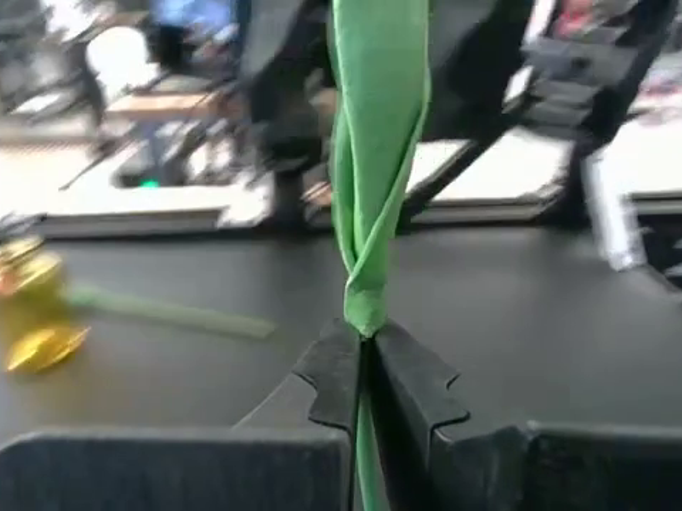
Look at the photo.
Operator: What depth does the camera see point x=19, y=105 at?
Robot: 480.0 cm
Operator: Looking at this photo, what's the depth of point x=394, y=484?
Robot: 7.8 cm
Operator: In the actual world, point x=351, y=349 is how far from point x=394, y=484?
Robot: 2.4 cm
Operator: camera to point x=351, y=349 distance pls
Robot: 8.3 cm
Operator: How far is point x=183, y=406 away from point x=7, y=345?
Robot: 15.5 cm
Operator: What's the depth to point x=183, y=406?
Robot: 32.7 cm
